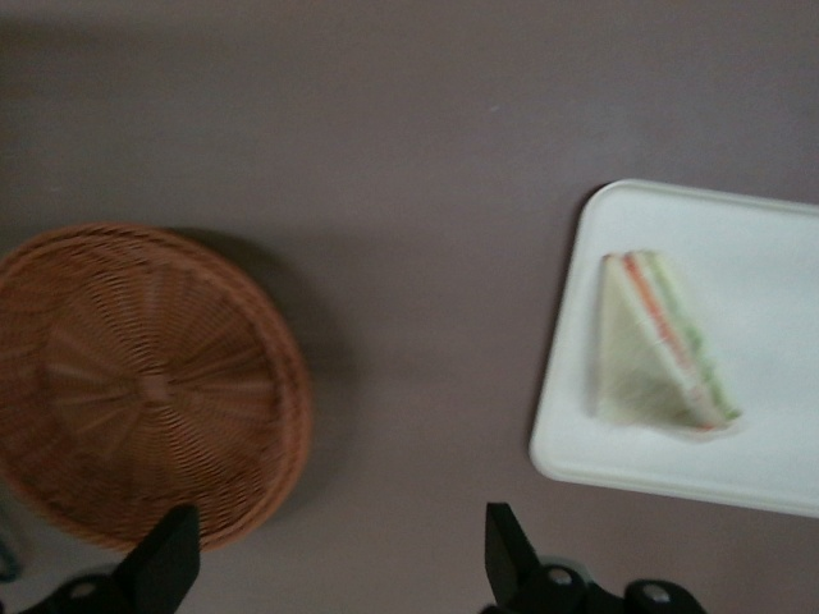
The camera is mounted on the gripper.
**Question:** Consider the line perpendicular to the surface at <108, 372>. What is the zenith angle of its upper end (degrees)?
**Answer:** about 2 deg

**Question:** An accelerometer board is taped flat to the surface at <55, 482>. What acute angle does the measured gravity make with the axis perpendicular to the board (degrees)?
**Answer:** about 53 deg

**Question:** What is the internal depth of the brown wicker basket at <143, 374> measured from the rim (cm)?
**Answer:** about 4.3 centimeters

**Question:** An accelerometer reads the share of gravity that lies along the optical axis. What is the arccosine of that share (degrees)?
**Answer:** about 14 deg

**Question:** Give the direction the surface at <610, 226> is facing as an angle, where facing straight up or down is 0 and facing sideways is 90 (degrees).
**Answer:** about 1 deg

